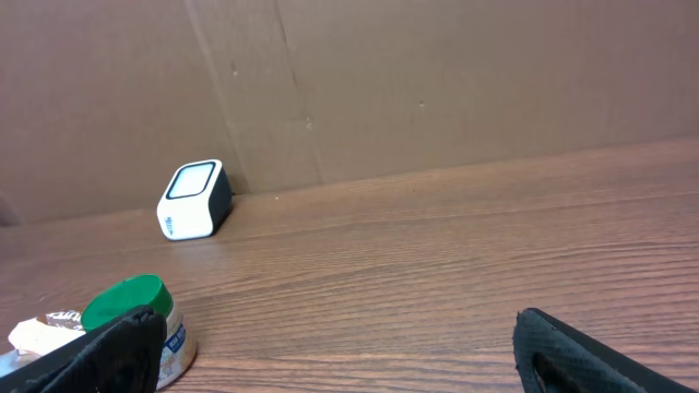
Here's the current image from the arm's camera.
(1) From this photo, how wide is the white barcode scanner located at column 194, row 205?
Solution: Around 0.117 m, I'd say.
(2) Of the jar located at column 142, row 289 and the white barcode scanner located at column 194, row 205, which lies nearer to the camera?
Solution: It's the jar.
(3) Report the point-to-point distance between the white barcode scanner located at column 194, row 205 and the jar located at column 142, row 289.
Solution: Somewhere around 0.247 m.
